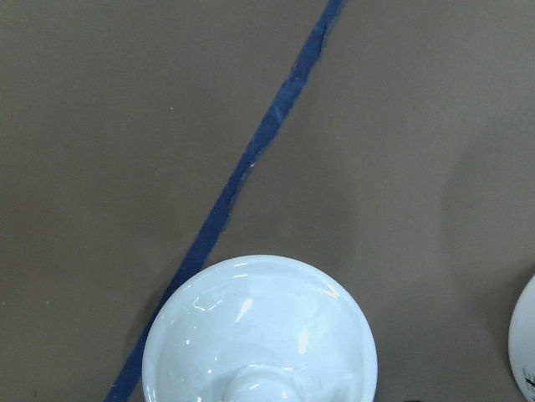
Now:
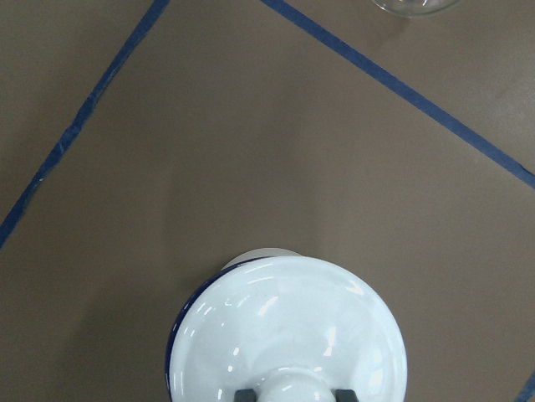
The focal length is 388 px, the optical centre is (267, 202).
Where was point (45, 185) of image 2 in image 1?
[258, 173]
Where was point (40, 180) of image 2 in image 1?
[251, 166]
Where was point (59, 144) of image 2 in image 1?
[275, 107]
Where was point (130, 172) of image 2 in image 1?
[385, 143]
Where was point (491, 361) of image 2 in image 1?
out of view
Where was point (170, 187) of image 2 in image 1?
[444, 161]
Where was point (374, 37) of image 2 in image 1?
out of view
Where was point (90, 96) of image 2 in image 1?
[317, 29]
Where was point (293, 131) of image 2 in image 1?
out of view
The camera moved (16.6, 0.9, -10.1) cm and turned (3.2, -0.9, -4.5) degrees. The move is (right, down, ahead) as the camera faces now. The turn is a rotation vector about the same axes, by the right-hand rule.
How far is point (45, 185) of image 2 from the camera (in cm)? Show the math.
Match in image 1: (258, 173)
Lens distortion: small
With the camera's turn undone = (258, 173) rotated by (-3.2, 0.9, 4.5) degrees = (266, 194)
Parallax in x = 266 - 45 = 221 px
Pixels from centre = 266 - 267 = -1 px
Depth = (focal length * move right - pixels from centre * move ahead) / parallax = (388 * 16.6 - (-1) * (-10.1)) / 221 = (6440.8 - 10.1) / 221 = 6430.7 / 221 = 29.1 cm
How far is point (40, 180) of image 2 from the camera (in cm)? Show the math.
Match in image 1: (251, 166)
Lens distortion: small
With the camera's turn undone = (251, 166) rotated by (-3.2, 0.9, 4.5) degrees = (259, 187)
Parallax in x = 259 - 40 = 219 px
Pixels from centre = 259 - 267 = -8 px
Depth = (focal length * move right - pixels from centre * move ahead) / parallax = (388 * 16.6 - (-8) * (-10.1)) / 219 = (6440.8 - 80.8) / 219 = 6360 / 219 = 29.0 cm
